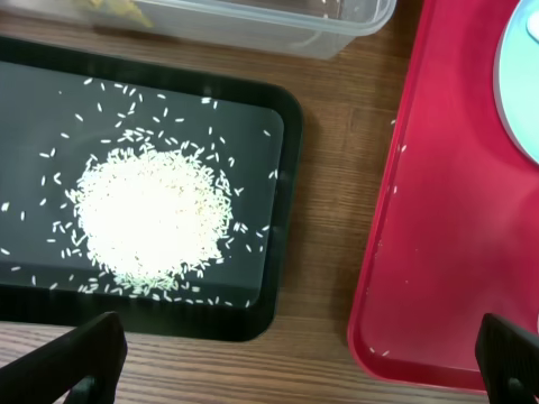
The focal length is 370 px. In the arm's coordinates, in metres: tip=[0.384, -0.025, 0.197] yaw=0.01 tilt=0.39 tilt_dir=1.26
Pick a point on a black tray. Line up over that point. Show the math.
Black tray: at (17, 93)
Where the gripper would land: (269, 224)
Offset right in the image ≈ -0.183 m
Offset up in the image ≈ 0.097 m
Image right, in the arm's axes = (cos(yaw), sin(yaw)) = (cos(0.01), sin(0.01)) = (1.000, 0.010)
Image up, in the arm's axes = (-sin(yaw), cos(yaw)) = (-0.010, 1.000)
Move = offset right × image right + offset up × image up = -0.183 × (1.000, 0.010) + 0.097 × (-0.010, 1.000) = (-0.184, 0.095) m
Goal = tip + move = (0.384, -0.025) + (-0.184, 0.095) = (0.200, 0.070) m
Distance to move = √((-0.184)² + 0.095²) = 0.207 m
Lined up before the move (within 0.02 m)? 0.207 ≥ 0.02, so no
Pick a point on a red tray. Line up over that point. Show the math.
Red tray: at (468, 256)
Where the gripper would land: (269, 224)
Offset right in the image ≈ 0.180 m
Offset up in the image ≈ -0.032 m
Image right, in the arm's axes = (cos(yaw), sin(yaw)) = (cos(0.01), sin(0.01)) = (1.000, 0.010)
Image up, in the arm's axes = (-sin(yaw), cos(yaw)) = (-0.010, 1.000)
Move = offset right × image right + offset up × image up = 0.180 × (1.000, 0.010) + (-0.032) × (-0.010, 1.000) = (0.180, -0.030) m
Goal = tip + move = (0.384, -0.025) + (0.180, -0.030) = (0.564, -0.055) m
Distance to move = √(0.180² + (-0.030)²) = 0.182 m
Lined up before the move (within 0.02 m)? 0.182 ≥ 0.02, so no
